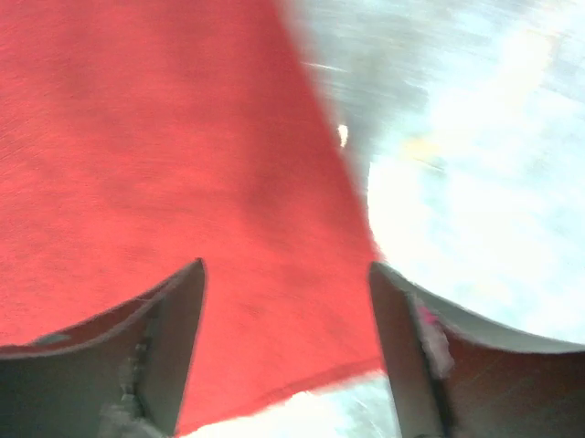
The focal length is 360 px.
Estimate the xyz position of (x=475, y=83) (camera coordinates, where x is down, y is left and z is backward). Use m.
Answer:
(-0.064, -0.087, -0.166)

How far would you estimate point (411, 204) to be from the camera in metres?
0.186

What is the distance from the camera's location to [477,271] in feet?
0.648

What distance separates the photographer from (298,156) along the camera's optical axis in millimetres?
180

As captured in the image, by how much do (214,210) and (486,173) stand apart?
142 millimetres

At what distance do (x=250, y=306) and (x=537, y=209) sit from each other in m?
0.165

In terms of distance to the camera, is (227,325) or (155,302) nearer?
(155,302)

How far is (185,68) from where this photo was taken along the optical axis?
16.8cm

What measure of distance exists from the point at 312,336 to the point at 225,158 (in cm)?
11.7

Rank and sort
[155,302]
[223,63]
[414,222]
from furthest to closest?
[414,222] > [223,63] > [155,302]

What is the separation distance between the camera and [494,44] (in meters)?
0.160

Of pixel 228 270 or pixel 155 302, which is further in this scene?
pixel 228 270

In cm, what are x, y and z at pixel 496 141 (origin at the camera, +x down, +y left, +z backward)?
(-3.8, -10.1, -17.4)

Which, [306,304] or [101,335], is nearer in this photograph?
[101,335]

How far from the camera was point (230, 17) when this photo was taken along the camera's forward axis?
160 millimetres

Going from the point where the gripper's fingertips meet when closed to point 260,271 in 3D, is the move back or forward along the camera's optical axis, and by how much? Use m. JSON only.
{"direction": "forward", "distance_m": 0.054}

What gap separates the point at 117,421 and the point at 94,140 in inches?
5.89

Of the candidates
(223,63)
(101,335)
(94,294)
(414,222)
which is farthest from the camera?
(94,294)

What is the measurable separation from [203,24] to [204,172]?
0.227 ft

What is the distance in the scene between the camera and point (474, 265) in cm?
19.6

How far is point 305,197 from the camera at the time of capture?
18.7 centimetres

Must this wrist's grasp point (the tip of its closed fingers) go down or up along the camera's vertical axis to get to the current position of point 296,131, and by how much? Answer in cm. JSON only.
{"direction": "up", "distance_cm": 6.4}

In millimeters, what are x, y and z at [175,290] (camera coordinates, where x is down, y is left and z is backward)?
(22, 36, -111)

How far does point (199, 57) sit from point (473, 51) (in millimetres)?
126

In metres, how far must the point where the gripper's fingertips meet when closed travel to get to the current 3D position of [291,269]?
0.053

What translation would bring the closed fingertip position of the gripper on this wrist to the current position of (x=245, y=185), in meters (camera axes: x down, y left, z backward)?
(-0.039, 0.022, -0.037)

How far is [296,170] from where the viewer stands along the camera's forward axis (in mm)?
182
